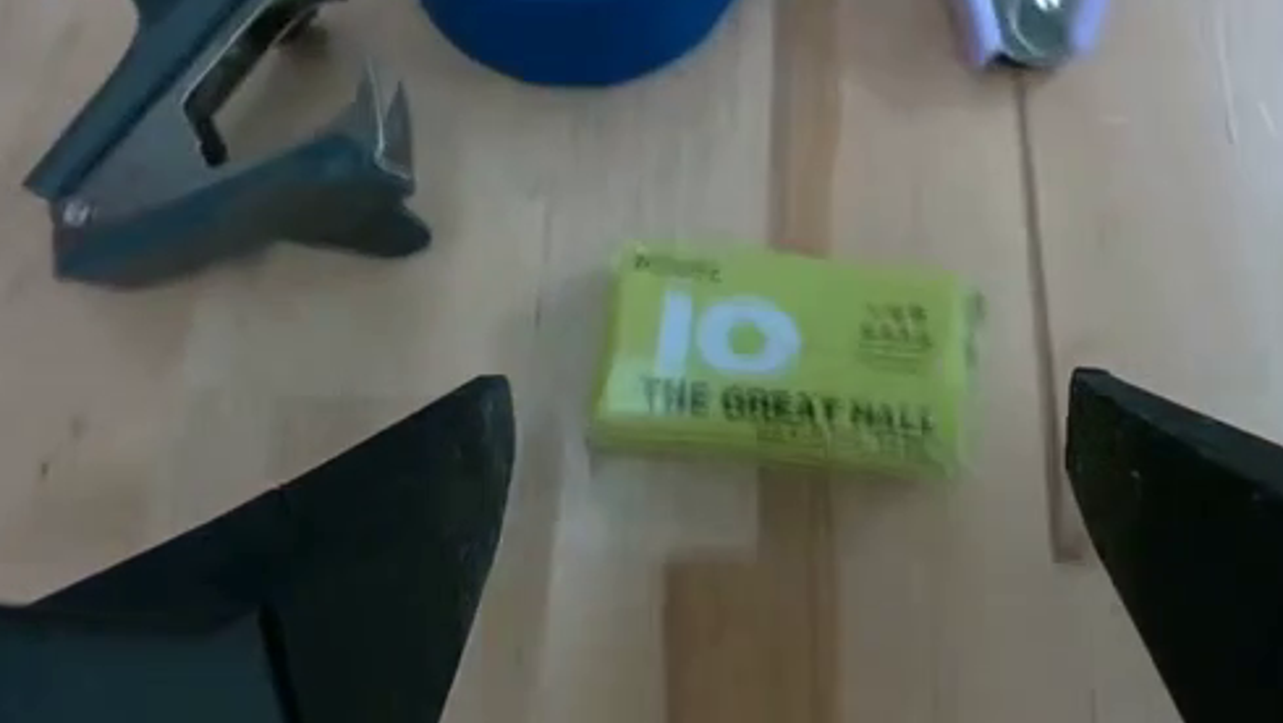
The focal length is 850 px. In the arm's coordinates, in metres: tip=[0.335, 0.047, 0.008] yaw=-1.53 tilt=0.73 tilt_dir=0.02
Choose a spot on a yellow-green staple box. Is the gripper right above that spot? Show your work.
Yellow-green staple box: pixel (786, 362)
Spot straight below the gripper: (802, 433)
Gap right in the image ≈ -0.003 m
Gap up in the image ≈ 0.010 m
Image right, in the arm's axes = (cos(yaw), sin(yaw)) = (cos(-1.53), sin(-1.53)) = (0.041, -0.999)
Image up, in the arm's axes = (-sin(yaw), cos(yaw)) = (0.999, 0.041)
Move = gap right × image right + gap up × image up = -0.003 × (0.041, -0.999) + 0.010 × (0.999, 0.041) = (0.010, 0.003) m
New position = tip + move = (0.335, 0.047) + (0.010, 0.003) = (0.345, 0.050) m
Length of the move = √(0.010² + 0.003²) = 0.010 m
Lined up (within 0.02 m)? 0.010 < 0.02, so yes
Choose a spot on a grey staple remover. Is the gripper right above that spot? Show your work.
Grey staple remover: pixel (145, 137)
Spot straight below the gripper: (802, 433)
Gap right in the image ≈ -0.090 m
Gap up in the image ≈ 0.037 m
Image right, in the arm's axes = (cos(yaw), sin(yaw)) = (cos(-1.53), sin(-1.53)) = (0.041, -0.999)
Image up, in the arm's axes = (-sin(yaw), cos(yaw)) = (0.999, 0.041)
Move = gap right × image right + gap up × image up = -0.090 × (0.041, -0.999) + 0.037 × (0.999, 0.041) = (0.033, 0.091) m
New position = tip + move = (0.335, 0.047) + (0.033, 0.091) = (0.368, 0.138) m
Length of the move = √(0.033² + 0.091²) = 0.097 m
Lined up (within 0.02 m)? 0.097 ≥ 0.02, so no
